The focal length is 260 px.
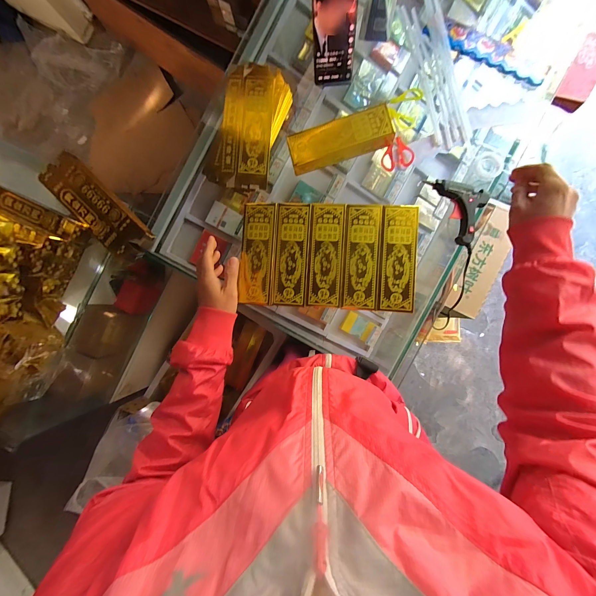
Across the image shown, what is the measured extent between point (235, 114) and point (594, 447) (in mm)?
692

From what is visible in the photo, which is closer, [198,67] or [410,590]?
[410,590]

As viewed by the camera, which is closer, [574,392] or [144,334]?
[574,392]

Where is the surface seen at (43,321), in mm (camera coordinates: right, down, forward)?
(-545, 49, 547)

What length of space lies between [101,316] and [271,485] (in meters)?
0.724

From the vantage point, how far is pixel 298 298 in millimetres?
483

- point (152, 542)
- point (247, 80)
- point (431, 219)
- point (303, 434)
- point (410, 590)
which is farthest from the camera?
point (431, 219)

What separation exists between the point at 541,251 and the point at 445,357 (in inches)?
43.03

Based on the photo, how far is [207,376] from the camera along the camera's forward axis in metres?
0.367

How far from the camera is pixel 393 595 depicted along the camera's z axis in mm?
148

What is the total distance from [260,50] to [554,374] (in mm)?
770

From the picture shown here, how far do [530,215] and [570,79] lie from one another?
0.745 metres

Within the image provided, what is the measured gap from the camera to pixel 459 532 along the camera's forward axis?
173 mm

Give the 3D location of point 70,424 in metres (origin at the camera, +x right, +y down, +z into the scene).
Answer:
(-1.549, 0.863, 1.739)

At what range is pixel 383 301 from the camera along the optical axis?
0.466 metres

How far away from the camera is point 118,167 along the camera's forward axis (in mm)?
1562

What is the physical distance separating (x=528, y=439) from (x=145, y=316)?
0.912 m

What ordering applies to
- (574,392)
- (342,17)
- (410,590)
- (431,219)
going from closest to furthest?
1. (410,590)
2. (574,392)
3. (342,17)
4. (431,219)

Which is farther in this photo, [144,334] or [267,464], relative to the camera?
[144,334]

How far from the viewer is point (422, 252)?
0.670 m

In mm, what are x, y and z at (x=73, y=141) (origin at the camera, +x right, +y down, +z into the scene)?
(-1368, -954, 1554)

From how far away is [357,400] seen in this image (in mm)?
279

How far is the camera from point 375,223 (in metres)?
0.471
